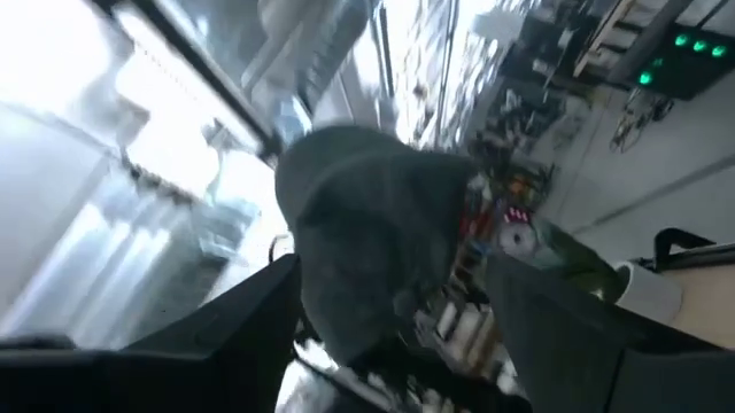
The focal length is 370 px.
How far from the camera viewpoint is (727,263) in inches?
19.27

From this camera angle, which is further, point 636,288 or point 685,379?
point 636,288

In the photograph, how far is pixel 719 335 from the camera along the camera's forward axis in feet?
1.473

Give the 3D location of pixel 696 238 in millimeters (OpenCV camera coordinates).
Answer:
(528, 50, 587)

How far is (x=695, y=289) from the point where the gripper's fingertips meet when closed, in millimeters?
626

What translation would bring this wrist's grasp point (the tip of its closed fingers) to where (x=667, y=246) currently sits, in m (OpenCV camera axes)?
(0.493, 0.047, 0.504)

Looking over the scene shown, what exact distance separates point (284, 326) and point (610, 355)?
0.062 m

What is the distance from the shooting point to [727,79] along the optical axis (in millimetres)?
2349

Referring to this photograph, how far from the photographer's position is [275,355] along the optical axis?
7.6 centimetres

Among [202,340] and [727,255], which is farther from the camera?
[727,255]

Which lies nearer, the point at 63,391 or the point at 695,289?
the point at 63,391

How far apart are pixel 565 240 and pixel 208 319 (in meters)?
0.660

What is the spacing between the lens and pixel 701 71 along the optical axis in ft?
8.172

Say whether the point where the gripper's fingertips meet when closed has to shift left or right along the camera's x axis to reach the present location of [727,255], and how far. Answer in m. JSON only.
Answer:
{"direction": "right", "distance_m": 0.471}

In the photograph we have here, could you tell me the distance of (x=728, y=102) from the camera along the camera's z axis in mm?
2209

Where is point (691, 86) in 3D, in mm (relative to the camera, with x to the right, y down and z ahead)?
(2308, -852, 2602)

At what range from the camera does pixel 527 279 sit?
8.6cm

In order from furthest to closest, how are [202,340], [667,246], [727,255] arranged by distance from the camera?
[667,246] → [727,255] → [202,340]

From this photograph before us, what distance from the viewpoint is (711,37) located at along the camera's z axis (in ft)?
7.701

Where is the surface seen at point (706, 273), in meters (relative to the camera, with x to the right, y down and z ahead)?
(0.478, 0.094, 0.515)

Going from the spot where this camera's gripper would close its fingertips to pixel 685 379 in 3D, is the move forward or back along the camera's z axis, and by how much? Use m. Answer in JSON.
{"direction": "back", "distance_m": 0.061}

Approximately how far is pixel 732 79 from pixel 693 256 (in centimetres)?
263.3

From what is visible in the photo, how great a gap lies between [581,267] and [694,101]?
2.887 metres

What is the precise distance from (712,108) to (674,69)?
443mm

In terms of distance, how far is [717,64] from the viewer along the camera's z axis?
2.401m

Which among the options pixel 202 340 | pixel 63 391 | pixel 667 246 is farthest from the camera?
pixel 667 246
